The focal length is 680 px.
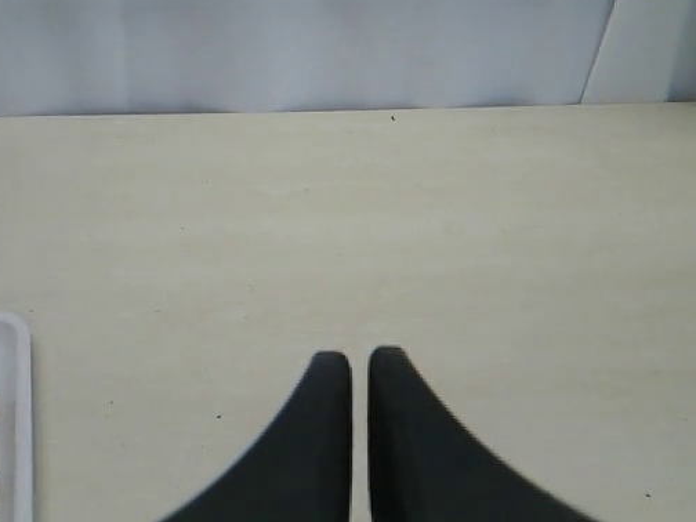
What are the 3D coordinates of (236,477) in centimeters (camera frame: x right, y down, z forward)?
(-1.2, 2.4, 7.7)

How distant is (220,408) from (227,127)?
1.194 feet

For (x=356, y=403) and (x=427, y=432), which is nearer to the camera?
(x=427, y=432)

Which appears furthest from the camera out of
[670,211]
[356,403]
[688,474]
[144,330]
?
[670,211]

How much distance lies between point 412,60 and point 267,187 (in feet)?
0.667

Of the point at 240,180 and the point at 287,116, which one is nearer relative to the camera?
the point at 240,180

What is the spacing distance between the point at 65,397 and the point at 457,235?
0.288 metres

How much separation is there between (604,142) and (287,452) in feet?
2.076

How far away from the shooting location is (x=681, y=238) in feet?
1.691

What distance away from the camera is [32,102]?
0.651m

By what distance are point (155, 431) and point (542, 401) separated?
0.205 metres

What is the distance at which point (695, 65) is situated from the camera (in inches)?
26.55

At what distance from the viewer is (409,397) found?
9.7 cm

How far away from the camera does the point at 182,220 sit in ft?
1.698

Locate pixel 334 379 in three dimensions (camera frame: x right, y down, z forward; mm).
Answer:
(-2, 18, 103)

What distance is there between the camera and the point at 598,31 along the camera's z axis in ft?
2.109

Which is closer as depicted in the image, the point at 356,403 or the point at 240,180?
the point at 356,403

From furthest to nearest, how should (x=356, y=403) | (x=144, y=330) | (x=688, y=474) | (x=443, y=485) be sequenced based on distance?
(x=144, y=330) → (x=688, y=474) → (x=356, y=403) → (x=443, y=485)

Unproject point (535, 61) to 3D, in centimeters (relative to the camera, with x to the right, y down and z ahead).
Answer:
(18.1, -19.3, 66.0)

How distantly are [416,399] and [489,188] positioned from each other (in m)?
0.493

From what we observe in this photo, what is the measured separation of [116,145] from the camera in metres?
0.619

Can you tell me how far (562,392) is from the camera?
0.381m

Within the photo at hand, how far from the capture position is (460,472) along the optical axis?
0.250ft
